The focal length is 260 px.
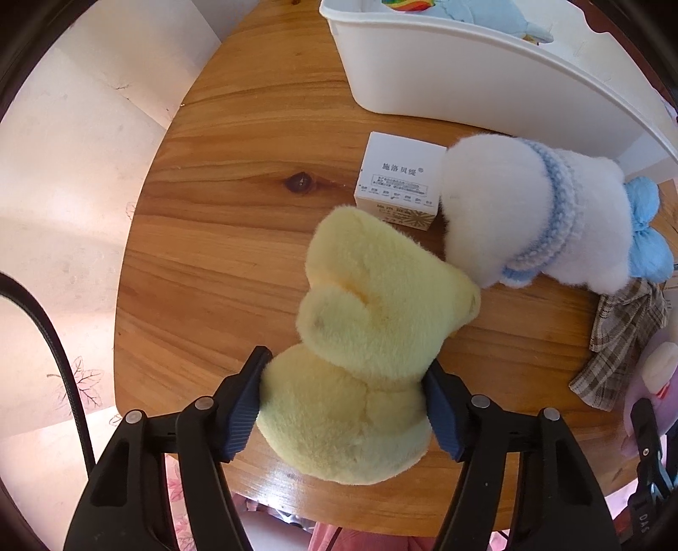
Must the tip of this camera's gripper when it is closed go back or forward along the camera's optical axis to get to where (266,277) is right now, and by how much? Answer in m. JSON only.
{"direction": "forward", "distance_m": 0.035}

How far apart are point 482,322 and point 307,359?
11.0 centimetres

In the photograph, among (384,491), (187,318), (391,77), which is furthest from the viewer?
(187,318)

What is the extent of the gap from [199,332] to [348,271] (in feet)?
0.470

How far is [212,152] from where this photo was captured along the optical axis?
186mm

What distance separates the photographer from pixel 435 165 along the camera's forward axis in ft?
0.348

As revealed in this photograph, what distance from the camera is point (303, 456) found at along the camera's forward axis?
0.083m

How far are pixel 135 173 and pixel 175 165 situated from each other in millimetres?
88

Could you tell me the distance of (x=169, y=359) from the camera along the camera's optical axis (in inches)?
6.85

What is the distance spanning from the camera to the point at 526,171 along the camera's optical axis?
0.248ft

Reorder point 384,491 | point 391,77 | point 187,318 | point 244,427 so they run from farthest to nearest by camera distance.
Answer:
point 187,318, point 384,491, point 391,77, point 244,427

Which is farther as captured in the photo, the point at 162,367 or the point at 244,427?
the point at 162,367

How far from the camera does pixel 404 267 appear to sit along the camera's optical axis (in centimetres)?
8.6

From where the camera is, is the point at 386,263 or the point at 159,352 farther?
the point at 159,352

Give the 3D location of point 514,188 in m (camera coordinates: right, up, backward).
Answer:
(0.066, 0.036, -0.078)

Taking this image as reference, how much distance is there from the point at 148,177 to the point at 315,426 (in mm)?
276

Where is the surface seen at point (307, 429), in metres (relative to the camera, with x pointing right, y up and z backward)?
(-0.012, -0.053, -0.083)

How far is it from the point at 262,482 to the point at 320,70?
0.349 m

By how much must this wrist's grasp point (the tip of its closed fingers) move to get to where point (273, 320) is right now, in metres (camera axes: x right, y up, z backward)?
(-0.043, 0.011, -0.032)

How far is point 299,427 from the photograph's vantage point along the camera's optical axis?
0.276 feet

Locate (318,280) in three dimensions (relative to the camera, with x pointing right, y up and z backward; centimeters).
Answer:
(-0.7, 0.1, -9.1)

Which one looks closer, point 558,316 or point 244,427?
point 244,427

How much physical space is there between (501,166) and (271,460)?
0.714 ft

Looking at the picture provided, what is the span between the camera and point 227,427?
0.065 metres

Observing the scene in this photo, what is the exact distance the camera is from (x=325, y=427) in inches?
3.27

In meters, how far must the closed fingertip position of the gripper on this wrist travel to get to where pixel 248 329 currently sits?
0.069

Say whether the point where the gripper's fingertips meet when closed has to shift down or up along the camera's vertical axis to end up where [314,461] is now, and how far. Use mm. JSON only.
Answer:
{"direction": "down", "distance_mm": 33}
